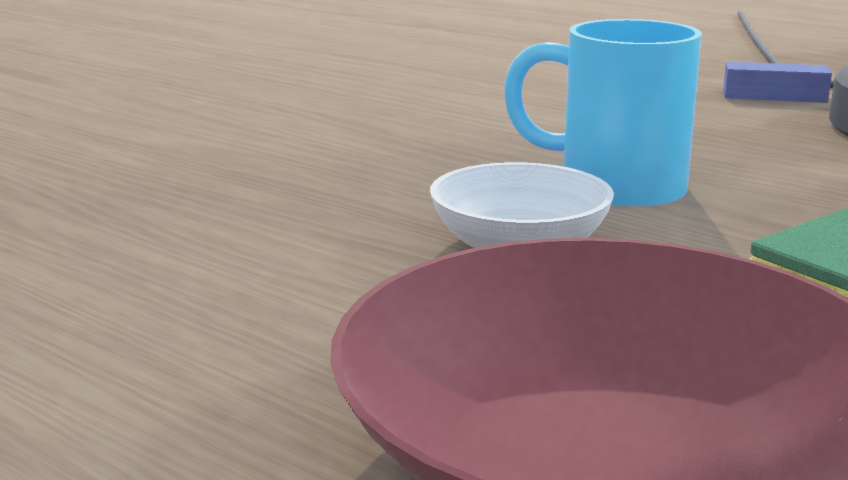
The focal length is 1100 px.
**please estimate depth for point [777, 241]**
451mm.

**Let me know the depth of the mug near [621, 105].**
550mm.

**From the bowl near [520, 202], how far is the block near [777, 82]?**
310mm.

